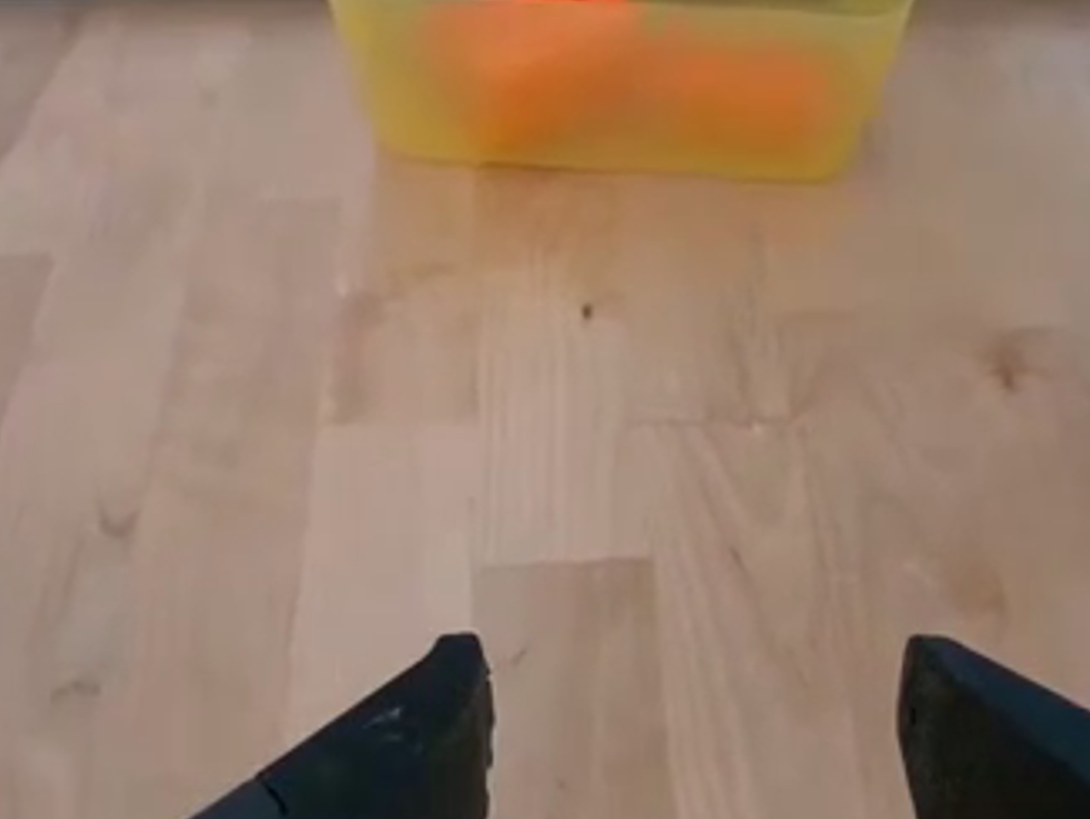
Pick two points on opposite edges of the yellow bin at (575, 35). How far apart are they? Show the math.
Physical span ≈ 17.2 cm
Edge pixels: (343, 41), (897, 41)
Span in the image = 897 - 343 = 554 px
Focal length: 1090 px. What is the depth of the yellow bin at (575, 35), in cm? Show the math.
Depth = focal length * physical span / span in the image = 1090 * 17.2 / 554 = 33.8 cm
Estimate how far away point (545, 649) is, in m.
0.277
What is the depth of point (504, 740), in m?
0.263
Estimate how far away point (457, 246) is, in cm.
35.8
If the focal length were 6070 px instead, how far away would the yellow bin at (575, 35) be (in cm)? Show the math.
Depth = focal length * physical span / span in the image = 6070 * 17.2 / 554 = 188.5 cm
